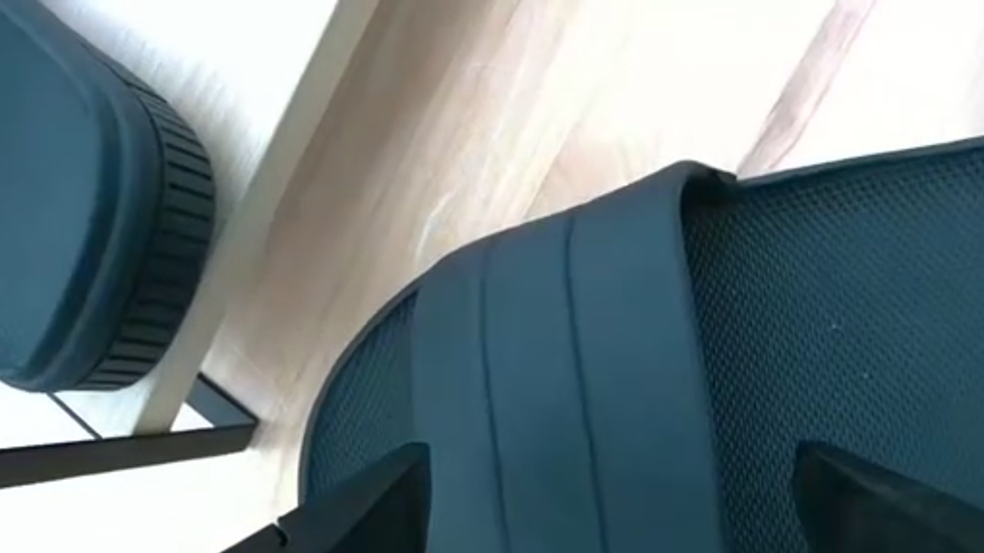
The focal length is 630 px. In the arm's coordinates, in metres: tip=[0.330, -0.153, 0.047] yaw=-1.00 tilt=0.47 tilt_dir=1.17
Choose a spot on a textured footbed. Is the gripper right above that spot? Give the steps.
Textured footbed: at (930, 287)
Going straight down, the gripper lands at: (614, 463)
Offset right in the image: about 0.059 m
Offset up in the image: about 0.032 m
Image right, in the arm's axes = (cos(yaw), sin(yaw)) = (cos(-1.00), sin(-1.00)) = (0.540, -0.841)
Image up, in the arm's axes = (-sin(yaw), cos(yaw)) = (0.841, 0.540)
Move = offset right * image right + offset up * image up = 0.059 * (0.540, -0.841) + 0.032 * (0.841, 0.540) = (0.059, -0.032) m
New position = tip + move = (0.330, -0.153) + (0.059, -0.032) = (0.389, -0.185) m
Distance to move = sqrt(0.059^2 + (-0.032)^2) = 0.067 m
Lined up (within 0.02 m)? 0.067 >= 0.02, so no
